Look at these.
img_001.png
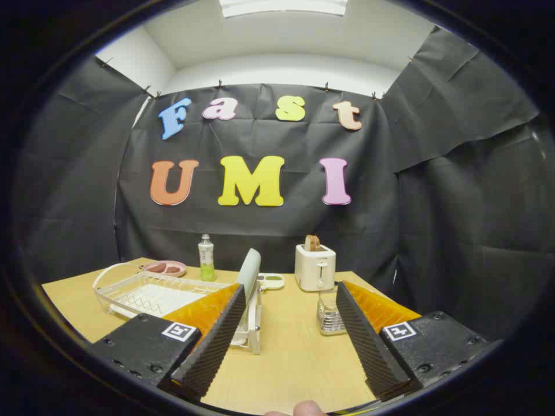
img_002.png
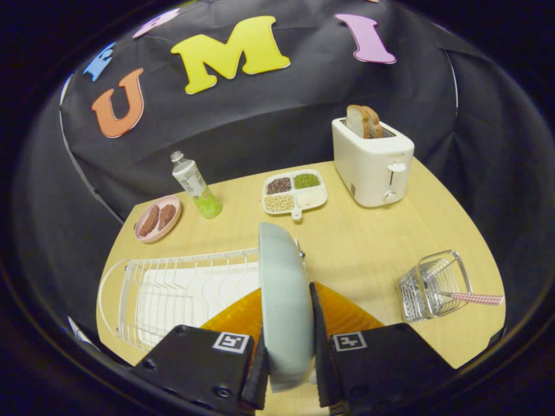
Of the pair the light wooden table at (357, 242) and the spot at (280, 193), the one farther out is the spot at (280, 193).
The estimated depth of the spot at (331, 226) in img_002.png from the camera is 38.8 centimetres.
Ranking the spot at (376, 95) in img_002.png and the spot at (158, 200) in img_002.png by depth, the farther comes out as the spot at (158, 200) in img_002.png.
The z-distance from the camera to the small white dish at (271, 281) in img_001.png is 65.8 centimetres.
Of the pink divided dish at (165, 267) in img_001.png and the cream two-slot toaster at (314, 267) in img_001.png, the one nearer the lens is the cream two-slot toaster.
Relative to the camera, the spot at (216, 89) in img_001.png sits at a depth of 96.8 centimetres.
